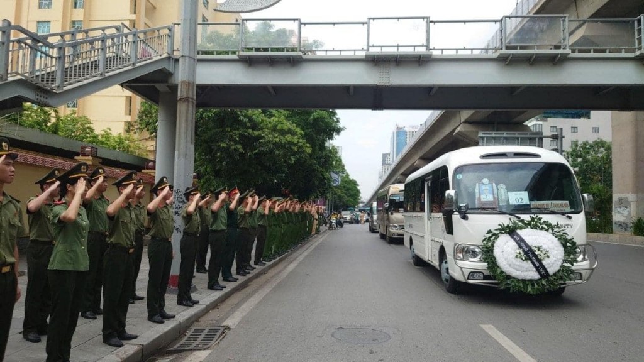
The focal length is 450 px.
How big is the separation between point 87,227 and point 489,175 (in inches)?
238

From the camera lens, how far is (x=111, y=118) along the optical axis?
40.7 meters

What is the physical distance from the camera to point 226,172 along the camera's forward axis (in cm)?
1817

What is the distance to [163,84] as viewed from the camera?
1404 cm

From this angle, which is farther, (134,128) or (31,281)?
(134,128)

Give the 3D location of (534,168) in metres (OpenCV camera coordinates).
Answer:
(3.54, -0.20, 7.52)

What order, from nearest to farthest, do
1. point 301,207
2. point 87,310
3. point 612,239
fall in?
point 87,310 → point 301,207 → point 612,239

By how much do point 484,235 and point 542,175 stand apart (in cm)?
150

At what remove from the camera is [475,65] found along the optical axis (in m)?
13.9

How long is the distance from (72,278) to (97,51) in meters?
9.38

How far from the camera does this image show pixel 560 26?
1353 centimetres

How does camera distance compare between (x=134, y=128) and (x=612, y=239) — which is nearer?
(x=612, y=239)

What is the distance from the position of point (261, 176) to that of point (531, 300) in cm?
1275

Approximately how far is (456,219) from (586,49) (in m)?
9.65

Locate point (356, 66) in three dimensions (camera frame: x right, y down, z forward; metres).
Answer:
(1.09, -3.56, 14.06)

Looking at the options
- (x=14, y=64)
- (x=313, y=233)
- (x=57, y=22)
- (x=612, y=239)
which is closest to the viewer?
(x=14, y=64)

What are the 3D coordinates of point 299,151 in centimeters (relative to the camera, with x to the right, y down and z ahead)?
(-98, -131, 1973)

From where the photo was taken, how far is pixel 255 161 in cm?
1809

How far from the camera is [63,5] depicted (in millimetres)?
39812

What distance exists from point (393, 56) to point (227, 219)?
7384 millimetres

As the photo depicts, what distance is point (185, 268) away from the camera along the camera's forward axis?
6.65 m

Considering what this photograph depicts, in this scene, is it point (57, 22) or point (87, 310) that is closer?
point (87, 310)

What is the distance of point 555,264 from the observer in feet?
22.1
